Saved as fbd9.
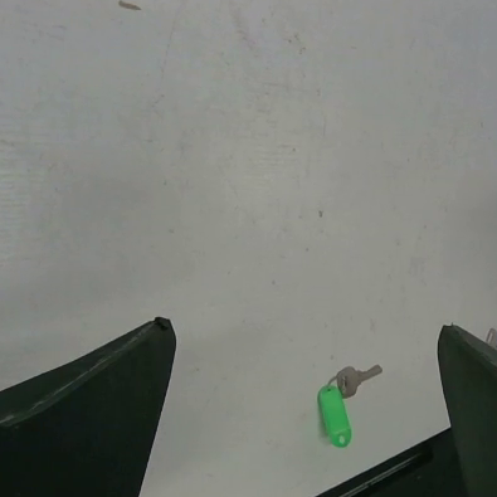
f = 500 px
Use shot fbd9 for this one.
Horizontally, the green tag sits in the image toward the right.
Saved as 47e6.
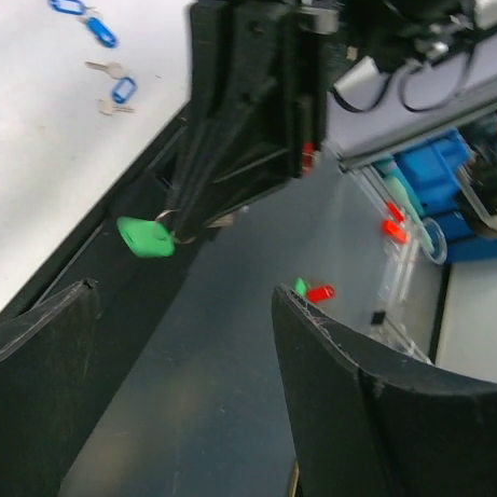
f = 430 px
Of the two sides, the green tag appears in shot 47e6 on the left.
